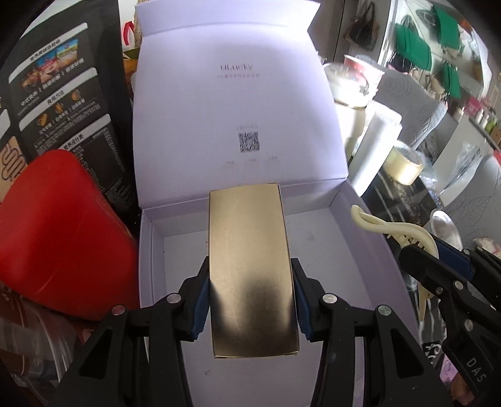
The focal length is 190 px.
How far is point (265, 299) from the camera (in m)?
0.09
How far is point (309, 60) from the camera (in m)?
0.18
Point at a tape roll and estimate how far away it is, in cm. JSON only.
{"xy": [402, 164], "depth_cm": 27.4}
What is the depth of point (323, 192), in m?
0.21
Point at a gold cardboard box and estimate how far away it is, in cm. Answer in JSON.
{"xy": [253, 307], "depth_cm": 8.7}
